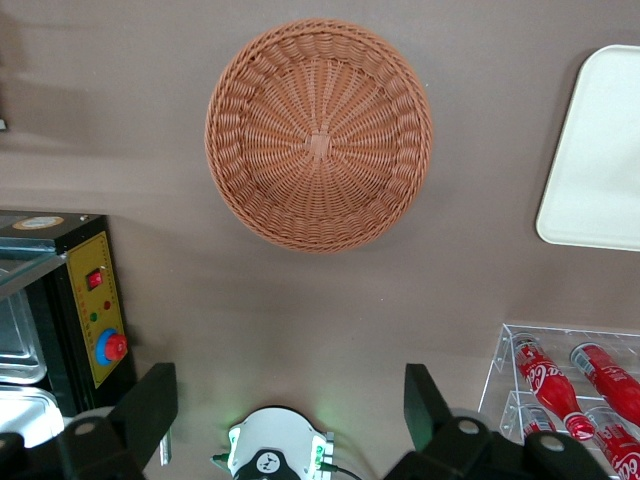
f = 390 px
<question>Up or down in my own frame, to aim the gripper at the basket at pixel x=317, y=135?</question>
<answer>It's up in the gripper's frame.</answer>
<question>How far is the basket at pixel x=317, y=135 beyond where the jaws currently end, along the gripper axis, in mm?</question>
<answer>405 millimeters from the fingertips.</answer>
